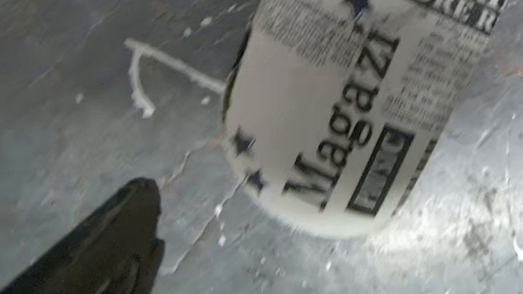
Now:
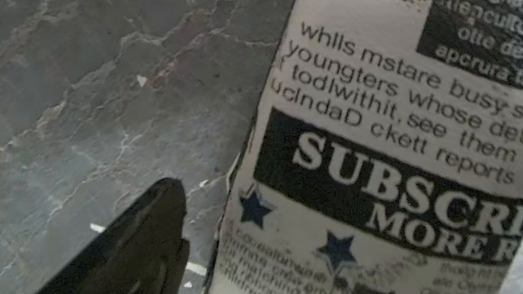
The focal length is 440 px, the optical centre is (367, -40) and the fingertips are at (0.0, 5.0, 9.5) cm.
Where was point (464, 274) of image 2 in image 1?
[454, 32]
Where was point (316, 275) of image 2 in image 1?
[339, 22]
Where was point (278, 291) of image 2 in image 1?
[306, 37]
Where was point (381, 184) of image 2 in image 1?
out of view
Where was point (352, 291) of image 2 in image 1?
[366, 35]
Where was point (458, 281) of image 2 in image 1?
[448, 38]
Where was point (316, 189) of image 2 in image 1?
out of view
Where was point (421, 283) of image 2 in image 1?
[420, 34]
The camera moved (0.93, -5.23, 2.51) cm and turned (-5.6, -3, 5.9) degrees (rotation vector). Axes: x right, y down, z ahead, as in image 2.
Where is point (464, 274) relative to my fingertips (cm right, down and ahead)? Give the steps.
Same point in image 1: (454, 32)
Lens distortion: small
Corrected for the turn = (454, 32) rotated by (5.6, 3, -5.9) degrees = (482, -21)
Parallax in y = -21 - 274 = -295 px
Pixels from centre = -21 - (-40) = 19 px
Depth = (focal length * move down - pixels from centre * move ahead) / parallax = (440 * (-5.23) - 19 * 2.51) / (-295) = (-2301.2 - 47.69) / (-295) = -2348.89 / (-295) = 8.0 cm
Right of the camera ~ 1.8 cm
Down from the camera ~ 5.3 cm
From the fingertips = (right, down, depth) - fingertips = (1.8, 5.3, 8.0) - (0.0, 5.0, 9.5) = (1.8, 0.3, -1.5) cm
Between the fingers? yes
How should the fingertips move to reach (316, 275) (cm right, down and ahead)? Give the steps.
Same point in image 1: (339, 22)
Lens distortion: small
Corrected for the turn = (339, 22) rotated by (5.6, 3, -5.9) degrees = (366, -20)
Parallax in y = -20 - 275 = -295 px
Pixels from centre = -20 - (-40) = 20 px
Depth = (focal length * move down - pixels from centre * move ahead) / parallax = (440 * (-5.23) - 20 * 2.51) / (-295) = (-2301.2 - 50.2) / (-295) = -2351.4 / (-295) = 8.0 cm
Right of the camera ~ -0.9 cm
Down from the camera ~ 5.4 cm
From the fingertips = (right, down, depth) - fingertips = (-0.9, 5.4, 8.0) - (0.0, 5.0, 9.5) = (-0.9, 0.4, -1.5) cm
Between the fingers? yes
